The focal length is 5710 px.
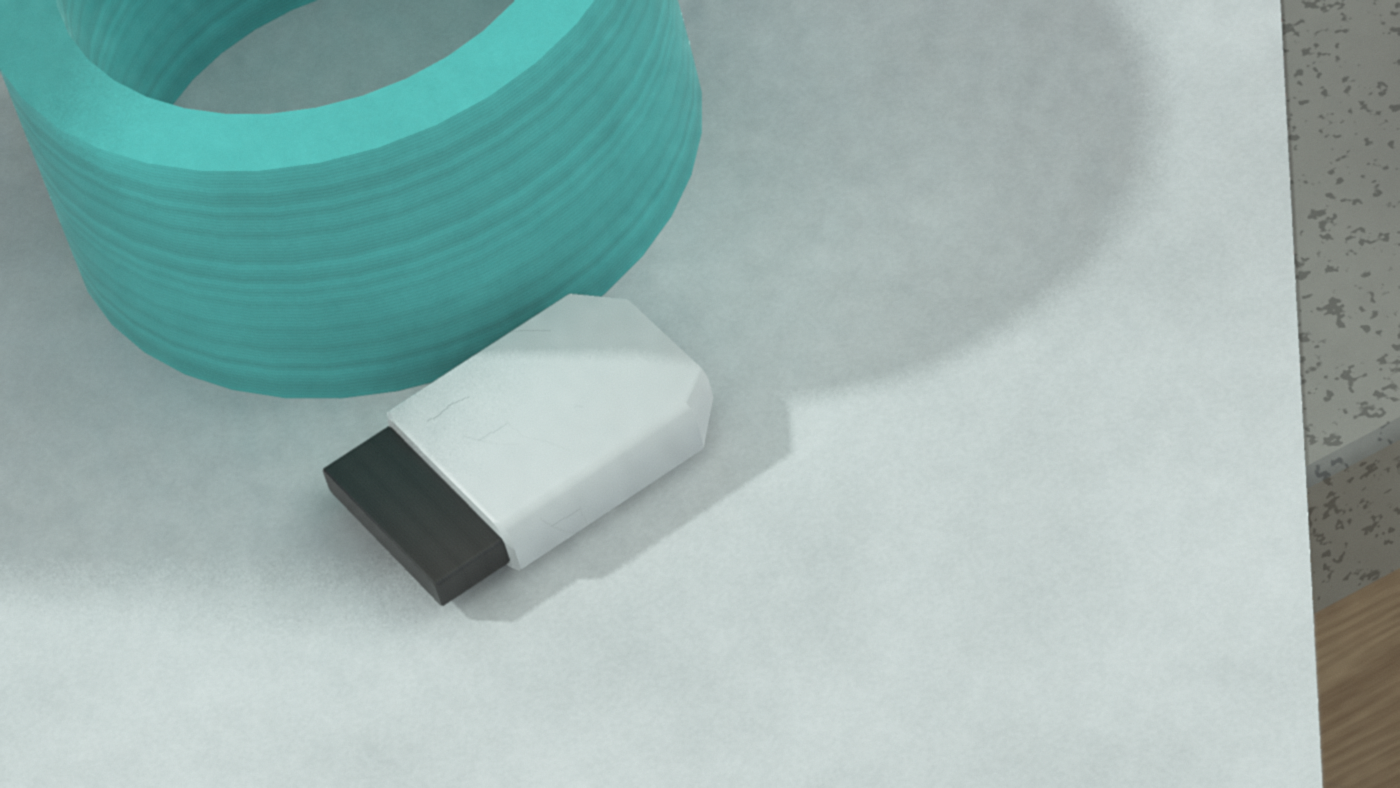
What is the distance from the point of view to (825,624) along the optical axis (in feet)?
2.566

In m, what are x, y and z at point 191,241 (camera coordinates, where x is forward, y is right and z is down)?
(0.809, -0.072, -0.022)

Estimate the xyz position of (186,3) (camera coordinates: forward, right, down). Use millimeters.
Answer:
(871, -78, -60)

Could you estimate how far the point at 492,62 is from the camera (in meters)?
0.799

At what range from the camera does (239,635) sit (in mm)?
801

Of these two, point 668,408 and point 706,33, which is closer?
point 668,408

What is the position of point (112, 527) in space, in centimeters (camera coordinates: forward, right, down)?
(82.0, -8.4, 1.9)

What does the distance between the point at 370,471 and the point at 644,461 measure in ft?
0.129

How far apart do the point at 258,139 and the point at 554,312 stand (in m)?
0.051

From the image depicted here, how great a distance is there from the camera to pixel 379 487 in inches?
31.67

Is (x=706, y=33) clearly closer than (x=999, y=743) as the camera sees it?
No

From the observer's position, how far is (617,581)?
0.795 metres

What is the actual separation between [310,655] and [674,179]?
0.095 metres

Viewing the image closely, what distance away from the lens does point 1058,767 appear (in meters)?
0.758

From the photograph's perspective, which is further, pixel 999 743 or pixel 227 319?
pixel 227 319

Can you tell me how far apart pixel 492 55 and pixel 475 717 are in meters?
0.093

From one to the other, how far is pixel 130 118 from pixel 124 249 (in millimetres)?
24

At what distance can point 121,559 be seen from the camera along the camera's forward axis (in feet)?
2.675

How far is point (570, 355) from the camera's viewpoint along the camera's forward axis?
0.811 metres

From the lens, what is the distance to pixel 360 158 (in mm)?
793

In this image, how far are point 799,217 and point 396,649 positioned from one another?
0.306ft
